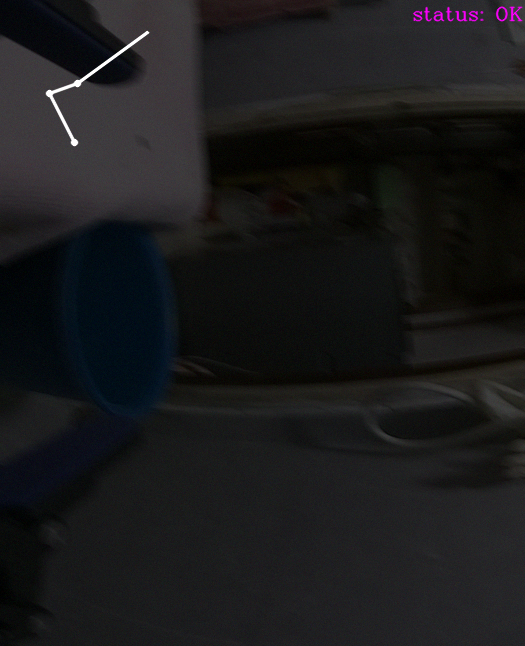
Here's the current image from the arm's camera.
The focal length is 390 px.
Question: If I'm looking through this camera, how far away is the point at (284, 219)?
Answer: 179.9 centimeters

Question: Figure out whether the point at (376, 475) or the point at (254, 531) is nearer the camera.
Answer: the point at (254, 531)

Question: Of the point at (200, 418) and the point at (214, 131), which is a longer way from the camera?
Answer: the point at (200, 418)

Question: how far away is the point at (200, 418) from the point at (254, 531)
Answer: 41.9 centimeters

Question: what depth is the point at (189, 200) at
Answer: 45.7 centimeters

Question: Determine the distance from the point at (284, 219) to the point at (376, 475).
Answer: 132.0 centimeters

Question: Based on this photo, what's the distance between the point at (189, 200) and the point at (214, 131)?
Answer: 51.4 centimeters

